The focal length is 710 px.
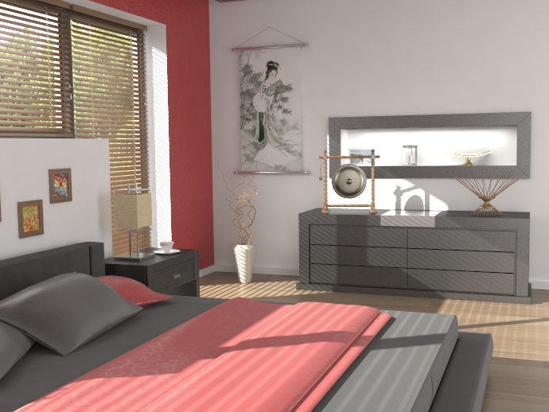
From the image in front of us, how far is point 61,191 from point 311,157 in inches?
97.4

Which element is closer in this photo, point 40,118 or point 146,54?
point 40,118

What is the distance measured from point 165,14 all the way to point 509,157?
2983mm

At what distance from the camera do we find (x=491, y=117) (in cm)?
551

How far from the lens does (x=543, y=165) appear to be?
543 cm

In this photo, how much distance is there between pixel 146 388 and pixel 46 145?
2144mm

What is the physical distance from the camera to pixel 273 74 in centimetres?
609

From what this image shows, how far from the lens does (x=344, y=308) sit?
339cm

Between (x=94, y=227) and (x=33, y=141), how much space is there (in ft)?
2.57

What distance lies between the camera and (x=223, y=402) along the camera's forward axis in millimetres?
2152

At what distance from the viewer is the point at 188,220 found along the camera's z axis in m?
5.96

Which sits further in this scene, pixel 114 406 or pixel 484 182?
pixel 484 182

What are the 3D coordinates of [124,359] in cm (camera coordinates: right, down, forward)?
(-56, 58, 265)

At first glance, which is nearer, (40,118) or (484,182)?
(40,118)

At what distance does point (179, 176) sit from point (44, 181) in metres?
1.85

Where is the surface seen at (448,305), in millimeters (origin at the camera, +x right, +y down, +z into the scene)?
(1229, 700, 5003)

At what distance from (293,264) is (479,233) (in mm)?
1737

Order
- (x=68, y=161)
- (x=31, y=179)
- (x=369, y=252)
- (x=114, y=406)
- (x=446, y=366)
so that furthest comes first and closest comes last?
(x=369, y=252) > (x=68, y=161) > (x=31, y=179) > (x=446, y=366) > (x=114, y=406)

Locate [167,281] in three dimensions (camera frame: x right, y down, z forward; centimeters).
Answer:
(-69, 48, 454)

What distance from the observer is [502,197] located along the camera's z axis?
5.55 m

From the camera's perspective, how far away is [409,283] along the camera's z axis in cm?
530

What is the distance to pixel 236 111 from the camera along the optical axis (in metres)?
6.26

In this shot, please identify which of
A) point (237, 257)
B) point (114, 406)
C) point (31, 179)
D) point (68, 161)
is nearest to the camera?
point (114, 406)
